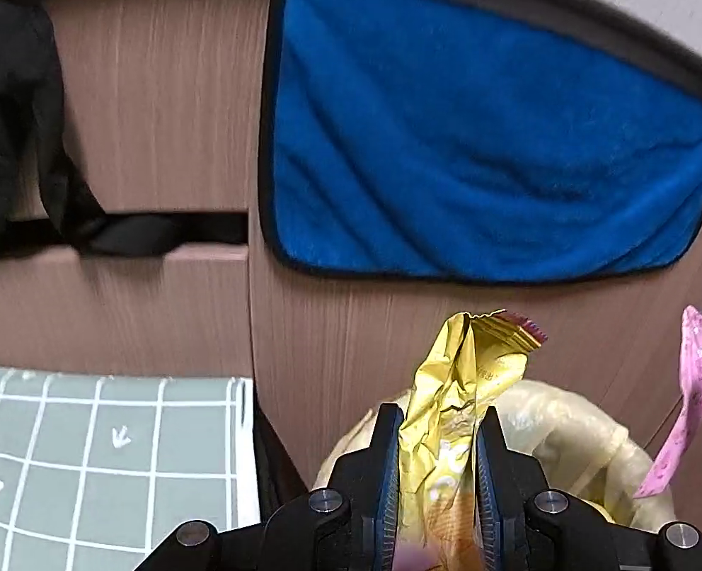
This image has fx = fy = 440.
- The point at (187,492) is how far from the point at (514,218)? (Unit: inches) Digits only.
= 10.2
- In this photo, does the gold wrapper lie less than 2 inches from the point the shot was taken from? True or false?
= False
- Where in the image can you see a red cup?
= Not in frame
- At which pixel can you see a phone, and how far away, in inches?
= Not in the image
